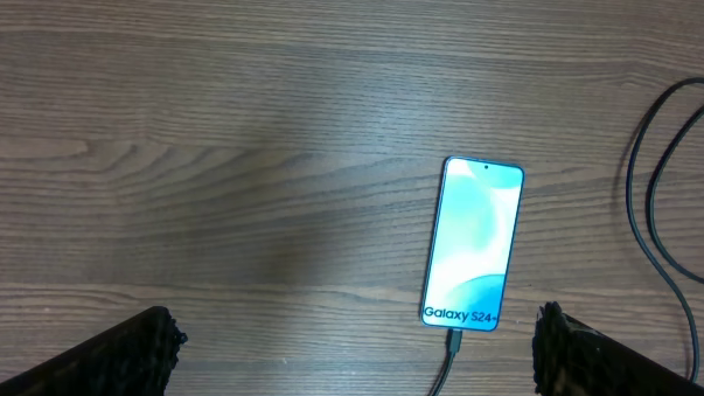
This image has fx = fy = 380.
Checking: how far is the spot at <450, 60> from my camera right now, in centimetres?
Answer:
33.5
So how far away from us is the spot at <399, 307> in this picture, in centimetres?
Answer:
35.6
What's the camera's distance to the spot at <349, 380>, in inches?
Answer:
14.2
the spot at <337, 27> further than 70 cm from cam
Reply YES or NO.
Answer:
NO
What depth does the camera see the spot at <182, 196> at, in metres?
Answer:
0.331
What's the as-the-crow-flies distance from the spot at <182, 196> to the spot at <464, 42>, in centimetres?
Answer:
28.3
